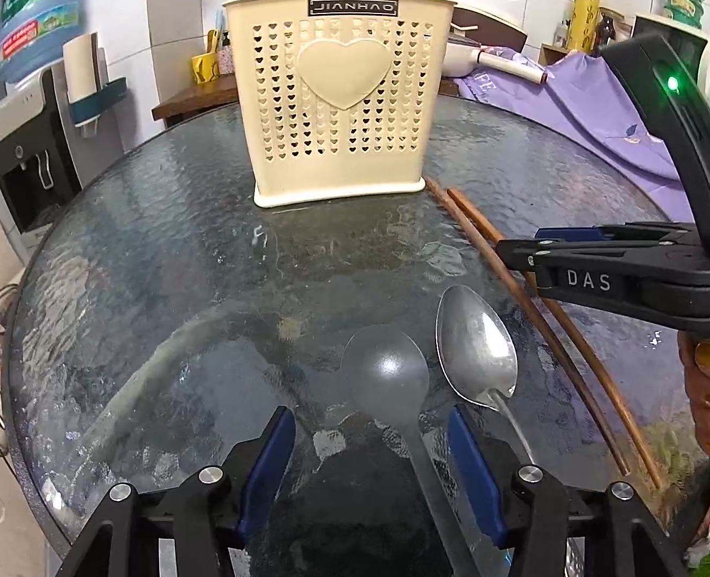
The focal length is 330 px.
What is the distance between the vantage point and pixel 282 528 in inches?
3.70

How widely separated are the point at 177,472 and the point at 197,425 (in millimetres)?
24

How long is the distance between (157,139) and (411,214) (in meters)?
0.45

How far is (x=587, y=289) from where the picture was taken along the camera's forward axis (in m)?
0.10

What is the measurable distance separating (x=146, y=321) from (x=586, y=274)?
0.21 metres

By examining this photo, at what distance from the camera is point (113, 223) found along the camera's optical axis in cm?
24.4

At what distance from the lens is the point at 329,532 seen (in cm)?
9.4

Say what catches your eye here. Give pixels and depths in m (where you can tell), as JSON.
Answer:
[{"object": "grey plastic spoon", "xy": [384, 372], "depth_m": 0.141}, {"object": "metal spoon", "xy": [476, 351], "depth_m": 0.130}, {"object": "round glass table", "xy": [158, 259]}, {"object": "water dispenser", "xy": [29, 168]}, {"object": "cream perforated utensil holder", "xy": [341, 98], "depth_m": 0.188}]

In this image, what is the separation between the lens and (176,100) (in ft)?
2.26

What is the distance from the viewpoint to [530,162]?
1.089 ft

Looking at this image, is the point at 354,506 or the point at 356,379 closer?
the point at 354,506

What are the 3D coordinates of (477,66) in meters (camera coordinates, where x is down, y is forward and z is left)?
(-0.603, 0.688, -0.310)

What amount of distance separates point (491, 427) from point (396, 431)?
0.133ft

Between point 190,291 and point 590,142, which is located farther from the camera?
point 590,142

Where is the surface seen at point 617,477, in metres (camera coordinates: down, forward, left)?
(0.083, 0.096, -0.120)

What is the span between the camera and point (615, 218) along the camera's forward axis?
0.26 m

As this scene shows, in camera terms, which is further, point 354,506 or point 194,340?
point 194,340

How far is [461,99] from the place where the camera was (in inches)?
21.80
